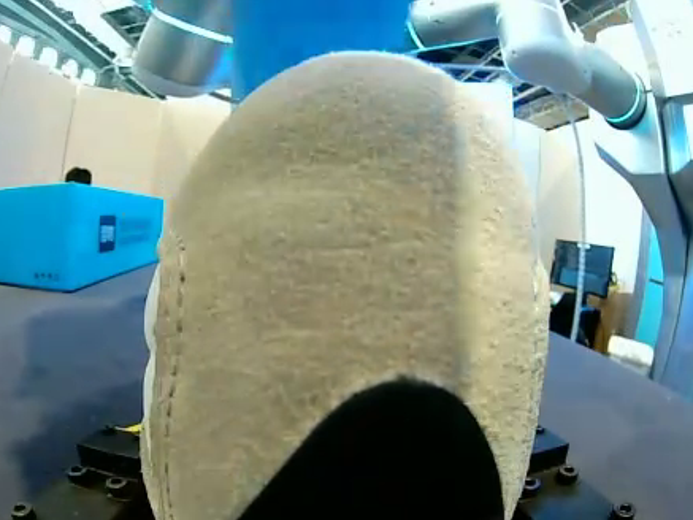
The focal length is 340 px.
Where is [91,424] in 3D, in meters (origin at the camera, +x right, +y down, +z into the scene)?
(-0.124, 0.078, 0.113)

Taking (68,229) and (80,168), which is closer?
(68,229)

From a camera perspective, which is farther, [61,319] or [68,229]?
[68,229]

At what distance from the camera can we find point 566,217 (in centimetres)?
241.5

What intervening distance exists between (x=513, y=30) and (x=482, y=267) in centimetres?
50.2

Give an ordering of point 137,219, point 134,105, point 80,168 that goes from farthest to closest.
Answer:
point 134,105 > point 80,168 > point 137,219

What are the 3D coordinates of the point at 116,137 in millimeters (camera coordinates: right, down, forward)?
(-1711, -972, 1983)

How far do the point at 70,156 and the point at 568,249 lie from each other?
3.781 metres

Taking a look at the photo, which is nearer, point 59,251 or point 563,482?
point 563,482

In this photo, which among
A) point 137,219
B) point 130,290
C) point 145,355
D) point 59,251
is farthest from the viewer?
point 137,219

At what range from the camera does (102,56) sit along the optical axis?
3.322 meters

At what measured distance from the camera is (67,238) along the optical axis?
1.021 feet

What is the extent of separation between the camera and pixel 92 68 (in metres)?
3.359

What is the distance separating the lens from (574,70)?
1.143ft

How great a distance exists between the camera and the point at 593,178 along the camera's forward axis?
8.378ft

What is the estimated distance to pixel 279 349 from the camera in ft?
0.163

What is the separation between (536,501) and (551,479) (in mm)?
16

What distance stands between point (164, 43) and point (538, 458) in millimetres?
364

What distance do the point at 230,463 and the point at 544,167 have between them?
9.694ft

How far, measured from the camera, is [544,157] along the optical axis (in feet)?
7.699

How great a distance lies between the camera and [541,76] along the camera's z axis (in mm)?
387

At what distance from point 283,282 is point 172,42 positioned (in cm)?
29.7

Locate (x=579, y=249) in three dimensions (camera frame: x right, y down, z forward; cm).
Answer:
(175.4, -10.9, 208.2)
